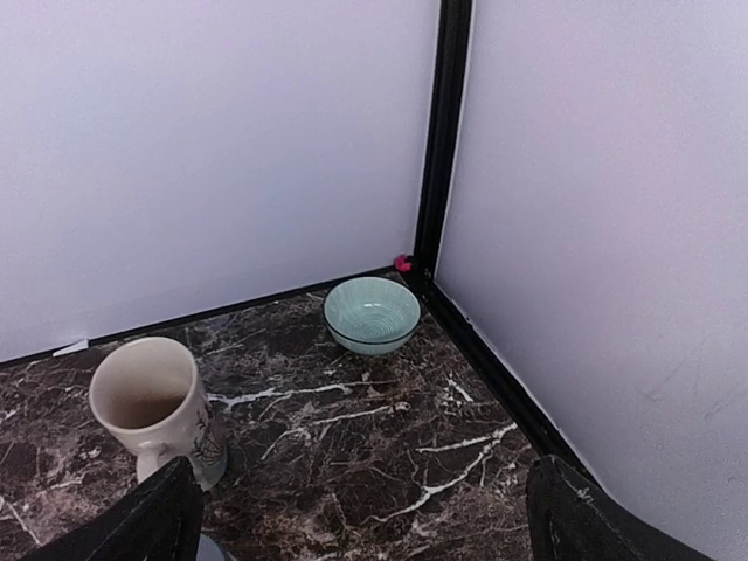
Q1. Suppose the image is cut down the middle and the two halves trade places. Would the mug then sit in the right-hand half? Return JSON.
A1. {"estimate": "yes"}

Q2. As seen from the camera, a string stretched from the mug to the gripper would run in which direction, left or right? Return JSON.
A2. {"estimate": "right"}

